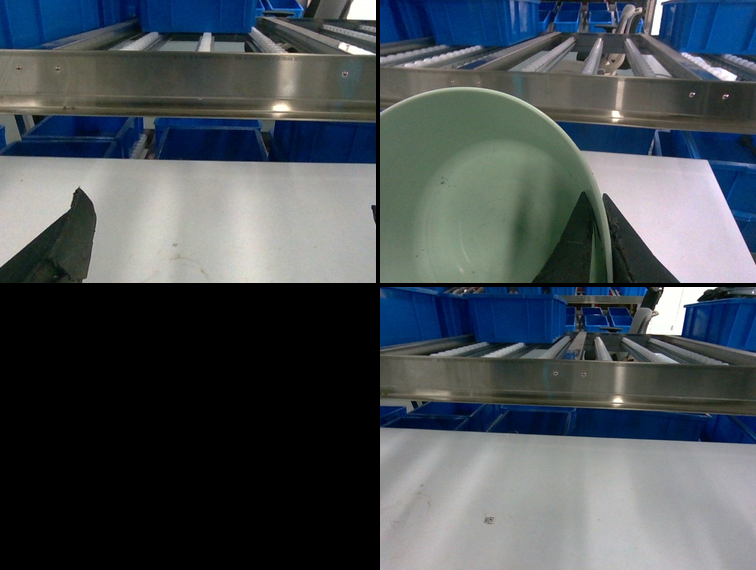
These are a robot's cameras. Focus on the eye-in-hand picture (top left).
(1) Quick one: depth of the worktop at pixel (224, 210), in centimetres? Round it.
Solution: It's roughly 46cm from the lens.
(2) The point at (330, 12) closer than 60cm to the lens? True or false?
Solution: false
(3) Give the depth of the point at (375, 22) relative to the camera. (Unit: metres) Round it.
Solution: Estimated at 1.29m.
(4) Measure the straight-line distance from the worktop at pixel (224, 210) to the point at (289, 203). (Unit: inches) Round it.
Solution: They're about 4in apart.
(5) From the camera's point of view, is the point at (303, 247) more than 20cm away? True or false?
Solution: true
